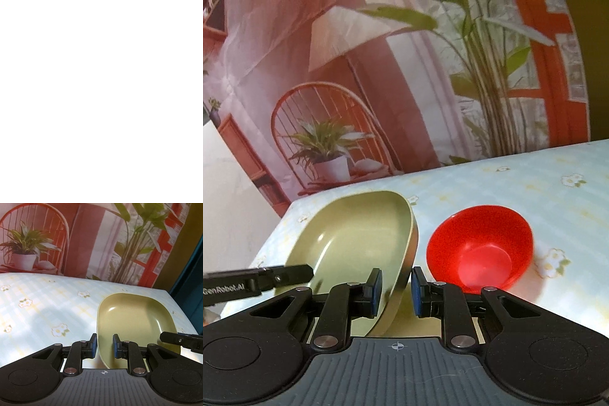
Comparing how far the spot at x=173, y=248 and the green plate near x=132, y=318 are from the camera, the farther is the spot at x=173, y=248.
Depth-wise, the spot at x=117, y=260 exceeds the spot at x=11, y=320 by 28.7 centimeters.
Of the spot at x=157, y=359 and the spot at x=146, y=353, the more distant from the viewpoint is the spot at x=146, y=353.
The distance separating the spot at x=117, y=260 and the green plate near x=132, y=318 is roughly 40.7 centimeters.
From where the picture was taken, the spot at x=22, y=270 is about 47.9 centimeters away.
